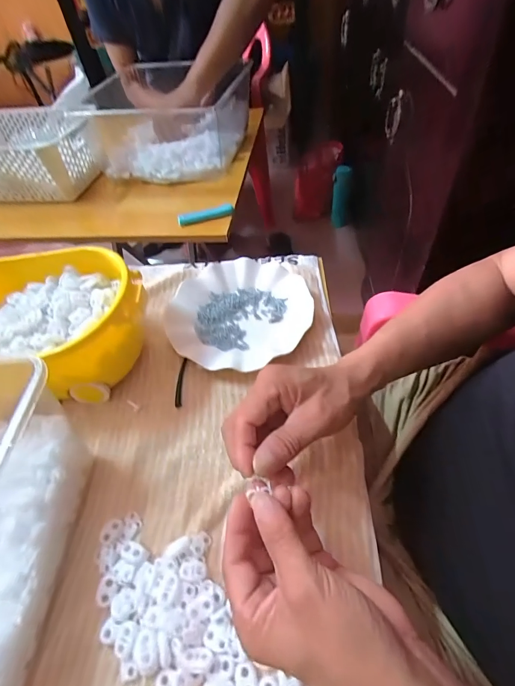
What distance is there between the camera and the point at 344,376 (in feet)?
0.955

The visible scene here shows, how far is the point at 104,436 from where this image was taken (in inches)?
14.58

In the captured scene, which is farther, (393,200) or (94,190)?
(393,200)

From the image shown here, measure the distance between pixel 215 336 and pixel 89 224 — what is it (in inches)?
18.93

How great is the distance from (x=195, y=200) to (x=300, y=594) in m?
0.652

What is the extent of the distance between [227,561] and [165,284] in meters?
0.380

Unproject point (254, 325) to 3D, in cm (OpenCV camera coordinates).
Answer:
(-0.3, -2.2, 44.9)

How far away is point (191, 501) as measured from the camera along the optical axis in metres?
0.324

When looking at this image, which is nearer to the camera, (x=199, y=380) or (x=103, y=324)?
(x=103, y=324)

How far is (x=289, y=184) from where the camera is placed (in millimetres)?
1240

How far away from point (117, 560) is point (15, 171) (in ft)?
2.333

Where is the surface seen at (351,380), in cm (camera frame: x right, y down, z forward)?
(7.8, 3.1, 29.1)

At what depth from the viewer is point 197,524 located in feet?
1.016

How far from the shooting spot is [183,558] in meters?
0.291

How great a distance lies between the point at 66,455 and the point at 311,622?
0.225 meters

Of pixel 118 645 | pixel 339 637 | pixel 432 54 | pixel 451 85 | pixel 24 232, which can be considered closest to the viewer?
pixel 339 637

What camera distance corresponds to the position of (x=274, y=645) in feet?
0.656

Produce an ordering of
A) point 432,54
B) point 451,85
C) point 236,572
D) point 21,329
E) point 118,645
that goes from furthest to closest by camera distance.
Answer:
1. point 432,54
2. point 451,85
3. point 21,329
4. point 118,645
5. point 236,572

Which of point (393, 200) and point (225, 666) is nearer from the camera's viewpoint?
point (225, 666)

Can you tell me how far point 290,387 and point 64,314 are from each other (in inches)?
10.38

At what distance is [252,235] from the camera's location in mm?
1406

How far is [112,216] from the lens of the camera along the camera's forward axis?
0.722m

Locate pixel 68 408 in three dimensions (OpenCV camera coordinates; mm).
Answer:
(-212, 73, 395)
